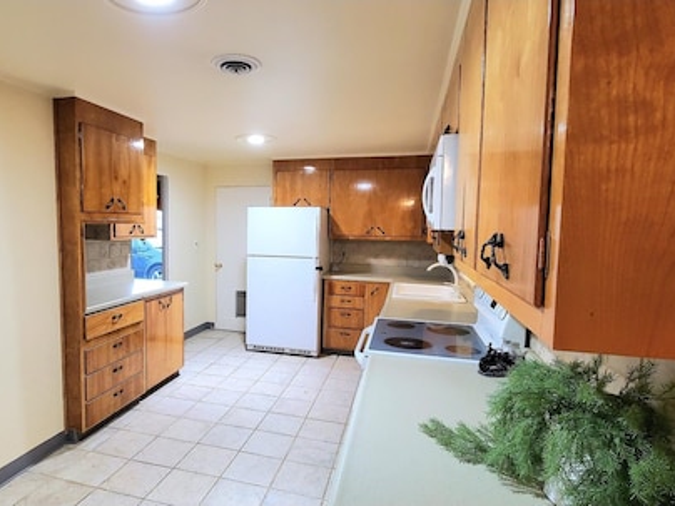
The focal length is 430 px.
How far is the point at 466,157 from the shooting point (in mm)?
1455

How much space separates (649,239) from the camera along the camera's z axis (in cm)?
60

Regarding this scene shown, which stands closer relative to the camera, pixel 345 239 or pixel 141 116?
pixel 141 116

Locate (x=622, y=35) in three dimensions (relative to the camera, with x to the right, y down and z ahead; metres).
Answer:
(0.33, -0.26, 0.59)

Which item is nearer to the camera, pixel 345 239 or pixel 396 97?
pixel 396 97

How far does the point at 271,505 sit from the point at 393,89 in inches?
90.2

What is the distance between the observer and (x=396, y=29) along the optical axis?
172 centimetres

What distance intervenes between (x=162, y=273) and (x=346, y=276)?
6.75ft

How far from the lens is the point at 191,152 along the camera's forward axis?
4.47m

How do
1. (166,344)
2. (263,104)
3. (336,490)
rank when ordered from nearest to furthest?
(336,490), (263,104), (166,344)

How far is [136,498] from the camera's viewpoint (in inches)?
82.1

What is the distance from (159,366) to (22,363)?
51.5 inches

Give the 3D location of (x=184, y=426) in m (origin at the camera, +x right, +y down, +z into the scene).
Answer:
(-1.08, 1.22, 2.89)

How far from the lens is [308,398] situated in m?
3.55

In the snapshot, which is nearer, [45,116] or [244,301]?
[45,116]

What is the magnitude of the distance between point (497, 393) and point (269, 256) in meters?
3.83

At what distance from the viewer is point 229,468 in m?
2.45

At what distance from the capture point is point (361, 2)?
4.94 feet

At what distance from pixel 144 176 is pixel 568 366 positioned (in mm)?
3161

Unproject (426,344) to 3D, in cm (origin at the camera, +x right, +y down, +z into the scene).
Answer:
(40, 44, 216)

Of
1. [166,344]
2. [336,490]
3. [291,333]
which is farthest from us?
[291,333]

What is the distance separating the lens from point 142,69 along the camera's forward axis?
2.00m

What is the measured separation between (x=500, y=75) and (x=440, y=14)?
2.62ft
